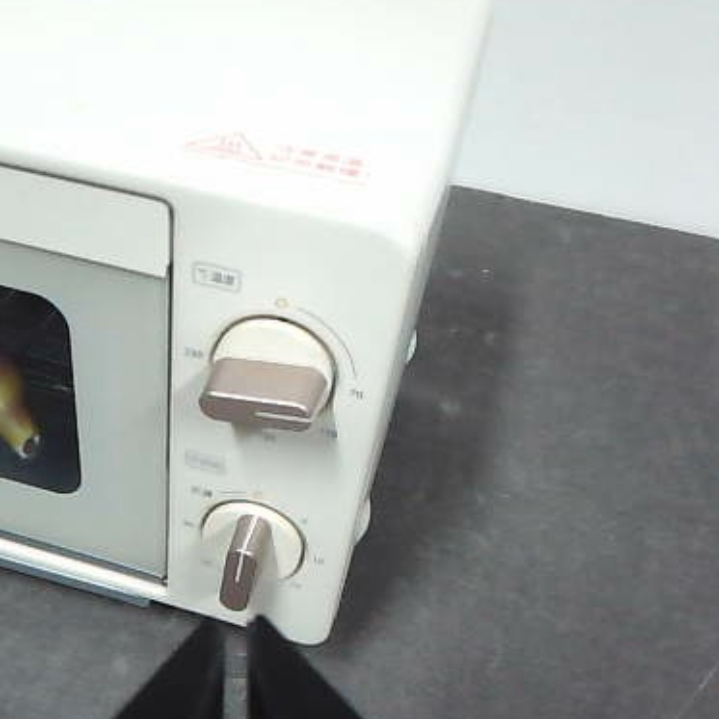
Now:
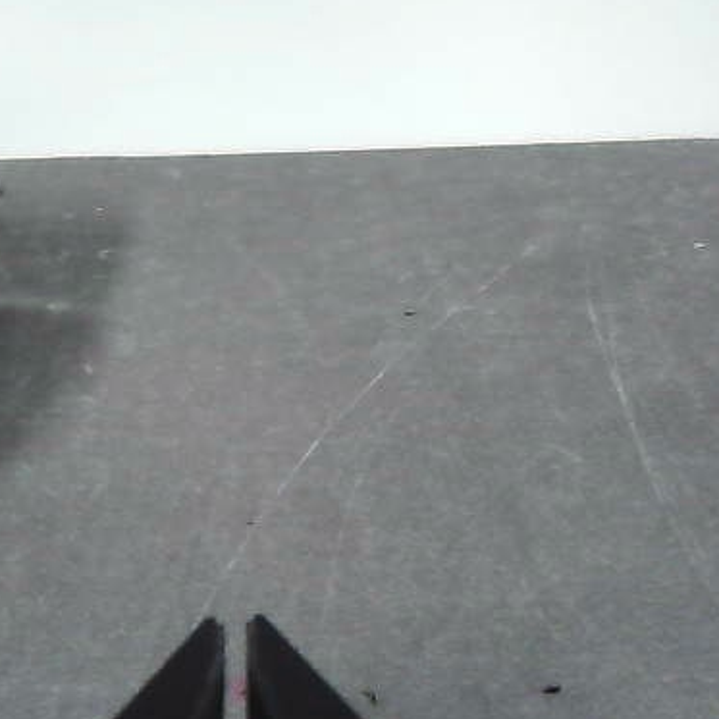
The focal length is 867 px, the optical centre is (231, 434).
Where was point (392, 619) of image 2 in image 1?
out of view
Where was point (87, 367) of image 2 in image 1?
[478, 495]
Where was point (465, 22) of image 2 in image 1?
out of view
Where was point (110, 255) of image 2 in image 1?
[497, 342]
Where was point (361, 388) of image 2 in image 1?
out of view
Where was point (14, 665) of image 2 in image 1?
out of view
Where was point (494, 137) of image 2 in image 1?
out of view
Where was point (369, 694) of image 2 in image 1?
out of view
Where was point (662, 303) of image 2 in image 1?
out of view
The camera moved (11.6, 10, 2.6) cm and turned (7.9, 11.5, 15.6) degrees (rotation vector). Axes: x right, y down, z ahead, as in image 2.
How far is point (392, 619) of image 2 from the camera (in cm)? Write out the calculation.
Same point in image 1: out of view, so can't triangulate
Depth by eye ≈ 27.8 cm
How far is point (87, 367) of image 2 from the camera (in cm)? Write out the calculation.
Same point in image 1: (478, 495)
Lens distortion: small
Without the rotation = (478, 495) rotated by (-7.9, -11.5, -15.6) degrees = (325, 567)
Shift in x = 325 - 87 = 238 px
Pixels from centre = 325 - 231 = 94 px
Depth = (focal length × move right - pixels from centre × move ahead) / shift = (867 × 11.6 - 94 × 2.6) / 238 = (10057.2 - 244.4) / 238 = 9812.8 / 238 = 41.2 cm
